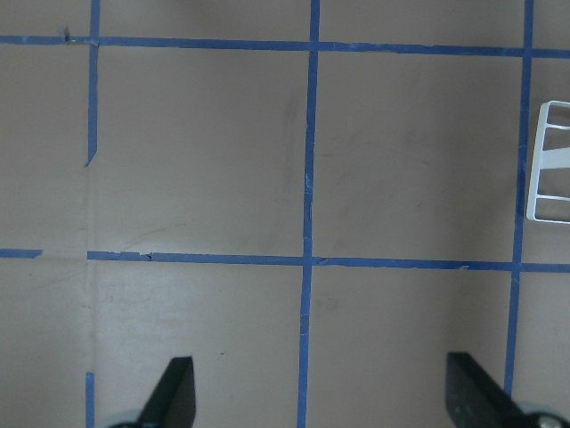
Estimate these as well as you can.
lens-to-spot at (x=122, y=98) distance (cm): 46
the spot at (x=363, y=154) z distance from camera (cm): 46
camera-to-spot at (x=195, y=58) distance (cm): 46
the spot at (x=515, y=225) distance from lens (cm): 47
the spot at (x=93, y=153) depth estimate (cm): 46
